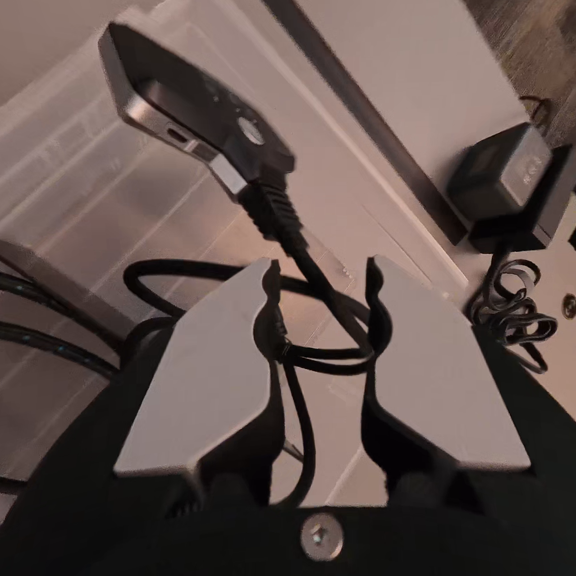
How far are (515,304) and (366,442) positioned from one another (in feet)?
1.07

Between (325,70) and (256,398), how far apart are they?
294mm

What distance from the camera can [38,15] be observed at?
9.07 inches

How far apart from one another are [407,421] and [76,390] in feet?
0.76

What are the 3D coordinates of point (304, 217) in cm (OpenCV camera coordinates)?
(1.5, -5.4, 28.1)

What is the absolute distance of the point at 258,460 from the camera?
2.94 inches

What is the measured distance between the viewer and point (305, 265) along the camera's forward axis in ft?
0.44

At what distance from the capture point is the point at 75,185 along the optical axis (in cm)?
21.3

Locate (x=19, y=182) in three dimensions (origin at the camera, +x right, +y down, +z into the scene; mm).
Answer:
(-113, -45, 169)

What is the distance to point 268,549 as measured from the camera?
0.163ft

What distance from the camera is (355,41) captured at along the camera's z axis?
297 millimetres

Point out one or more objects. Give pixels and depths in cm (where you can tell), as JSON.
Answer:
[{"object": "clear plastic bin", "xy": [49, 179]}, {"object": "switch", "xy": [194, 114], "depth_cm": 11.6}]

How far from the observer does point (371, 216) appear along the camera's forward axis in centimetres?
29.0

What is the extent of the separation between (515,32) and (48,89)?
176.7 centimetres

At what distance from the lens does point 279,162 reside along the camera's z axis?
0.447 feet
